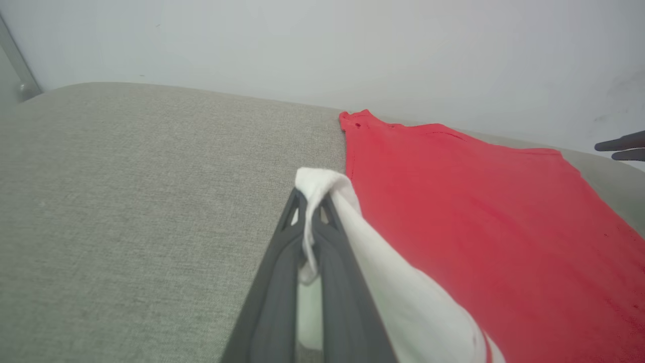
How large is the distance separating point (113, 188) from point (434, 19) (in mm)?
569

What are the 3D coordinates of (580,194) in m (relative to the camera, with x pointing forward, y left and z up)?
(0.300, -0.334, -0.027)

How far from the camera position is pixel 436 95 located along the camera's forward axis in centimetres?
56.4

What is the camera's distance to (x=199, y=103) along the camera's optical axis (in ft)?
1.122

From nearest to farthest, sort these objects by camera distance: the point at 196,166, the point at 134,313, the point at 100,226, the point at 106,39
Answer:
the point at 134,313, the point at 100,226, the point at 196,166, the point at 106,39

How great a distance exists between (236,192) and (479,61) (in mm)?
572

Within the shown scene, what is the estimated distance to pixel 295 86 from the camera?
1.815 ft

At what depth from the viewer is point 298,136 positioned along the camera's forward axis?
0.304 meters

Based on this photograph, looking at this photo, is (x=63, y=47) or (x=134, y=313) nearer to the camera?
(x=134, y=313)

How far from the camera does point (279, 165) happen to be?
254mm

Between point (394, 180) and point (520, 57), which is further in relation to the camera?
point (520, 57)

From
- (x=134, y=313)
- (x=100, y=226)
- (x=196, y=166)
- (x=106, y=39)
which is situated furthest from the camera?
(x=106, y=39)

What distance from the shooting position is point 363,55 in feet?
1.673

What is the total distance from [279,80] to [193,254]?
1.497 ft

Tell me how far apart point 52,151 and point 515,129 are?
862 mm

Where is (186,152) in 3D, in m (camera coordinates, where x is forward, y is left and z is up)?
(0.249, 0.137, 0.022)

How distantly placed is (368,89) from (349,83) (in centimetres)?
4.5

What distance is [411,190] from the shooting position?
254 mm

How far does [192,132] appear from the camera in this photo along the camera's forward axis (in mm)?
279

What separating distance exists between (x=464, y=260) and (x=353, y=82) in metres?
0.446

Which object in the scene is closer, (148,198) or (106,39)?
(148,198)

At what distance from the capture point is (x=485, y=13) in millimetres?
460

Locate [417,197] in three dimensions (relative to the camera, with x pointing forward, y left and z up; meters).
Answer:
(0.248, -0.098, -0.024)
